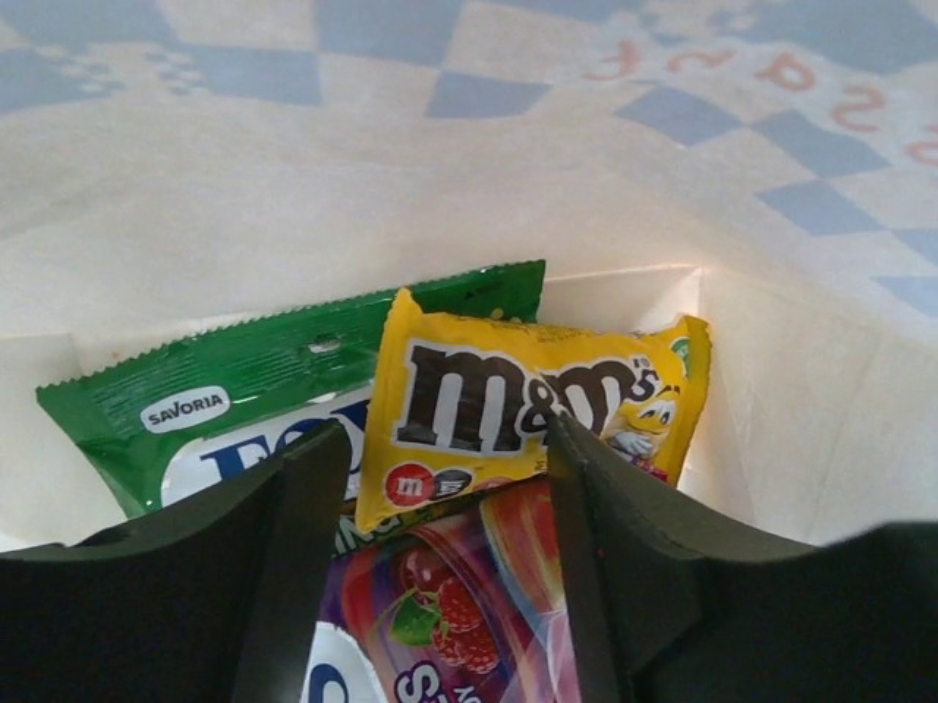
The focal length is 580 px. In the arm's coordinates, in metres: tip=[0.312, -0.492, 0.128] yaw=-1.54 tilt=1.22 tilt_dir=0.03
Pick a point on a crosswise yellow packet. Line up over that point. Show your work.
Crosswise yellow packet: at (471, 388)
Spot straight below the gripper: (446, 430)
Error right in the picture ≈ 0.006 m
Error up in the picture ≈ 0.010 m
Picture right, in the arm's axes = (cos(yaw), sin(yaw)) = (cos(-1.54), sin(-1.54)) = (0.031, -1.000)
Picture up, in the arm's axes = (-sin(yaw), cos(yaw)) = (1.000, 0.031)
Move = error right × picture right + error up × picture up = 0.006 × (0.031, -1.000) + 0.010 × (1.000, 0.031) = (0.010, -0.006) m
Goal = tip + move = (0.312, -0.492) + (0.010, -0.006) = (0.322, -0.498) m
Length of the move = √(0.010² + (-0.006)²) = 0.012 m
Lined up before the move (within 0.02 m)? 0.012 < 0.02, so yes
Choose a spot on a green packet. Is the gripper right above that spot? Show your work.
Green packet: at (186, 413)
Spot straight below the gripper: (446, 430)
Error right in the picture ≈ -0.070 m
Error up in the picture ≈ 0.006 m
Picture right, in the arm's axes = (cos(yaw), sin(yaw)) = (cos(-1.54), sin(-1.54)) = (0.031, -1.000)
Picture up, in the arm's axes = (-sin(yaw), cos(yaw)) = (1.000, 0.031)
Move = error right × picture right + error up × picture up = -0.070 × (0.031, -1.000) + 0.006 × (1.000, 0.031) = (0.004, 0.070) m
Goal = tip + move = (0.312, -0.492) + (0.004, 0.070) = (0.316, -0.422) m
Length of the move = √(0.004² + 0.070²) = 0.070 m
Lined up (within 0.02 m)? 0.070 ≥ 0.02, so no
